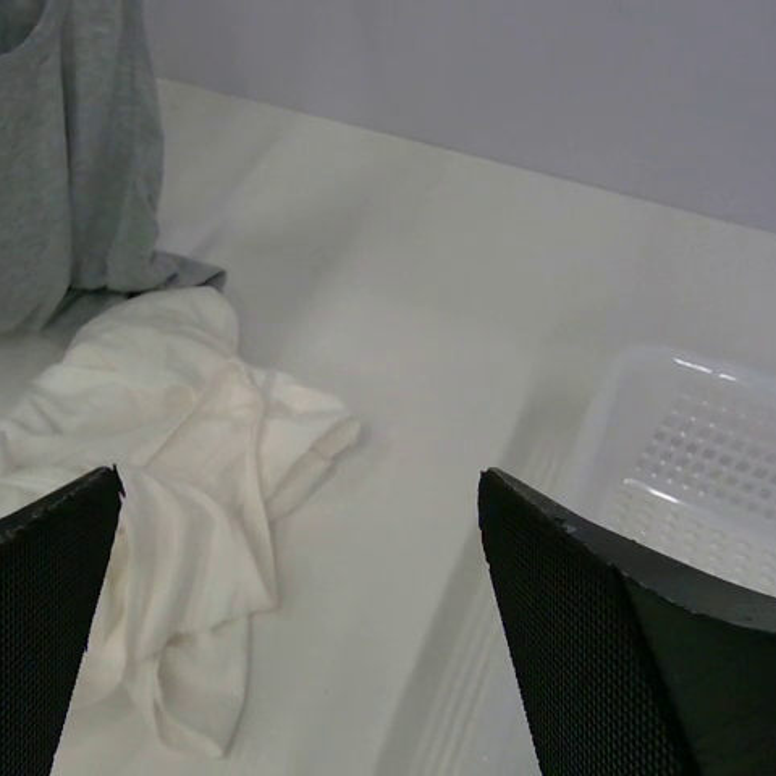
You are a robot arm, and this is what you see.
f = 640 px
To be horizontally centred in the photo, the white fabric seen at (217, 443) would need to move right.
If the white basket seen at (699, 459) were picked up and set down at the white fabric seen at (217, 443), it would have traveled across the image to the left.
